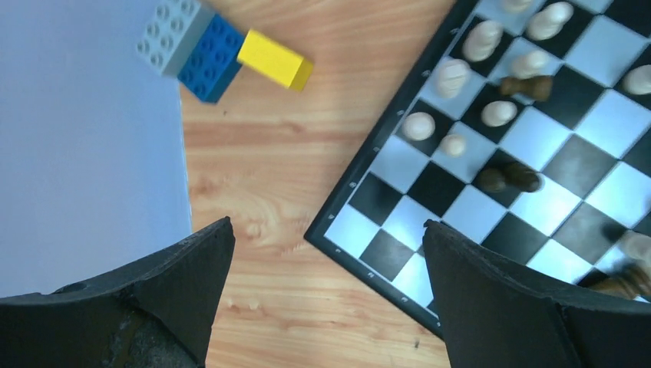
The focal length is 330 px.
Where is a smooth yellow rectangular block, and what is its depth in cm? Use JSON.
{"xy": [263, 55], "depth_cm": 25.0}
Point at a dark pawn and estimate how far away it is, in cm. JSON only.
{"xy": [520, 175], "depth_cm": 20.7}
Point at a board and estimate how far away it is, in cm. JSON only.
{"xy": [577, 136], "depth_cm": 21.0}
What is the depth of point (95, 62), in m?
0.26
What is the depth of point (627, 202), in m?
0.21
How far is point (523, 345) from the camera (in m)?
0.07
